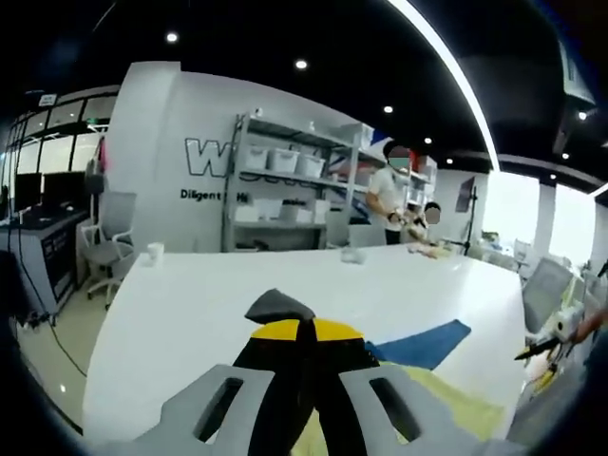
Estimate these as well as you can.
(1) What's the distance from my viewpoint to the surface at (398, 239)? Report lengths in meters.
Solution: 1.78 meters
(2) What's the distance from my viewpoint to the surface at (191, 221)? Report lengths in meters.
Solution: 2.21 meters
(3) What's the distance from my viewpoint to the surface at (466, 183)? Report lengths in meters.
Solution: 1.65 meters
(4) What's the distance from my viewpoint to the surface at (265, 188)? Report lengths in meters.
Solution: 2.67 meters
(5) What's the distance from my viewpoint to the surface at (188, 93)? Report lengths in meters.
Solution: 1.81 meters
(6) What's the distance from my viewpoint to the surface at (386, 115)? Report lengths in meters.
Solution: 3.43 meters
(7) How much distance separates the camera from the surface at (284, 217)? Report lengths in meters.
Solution: 2.59 meters
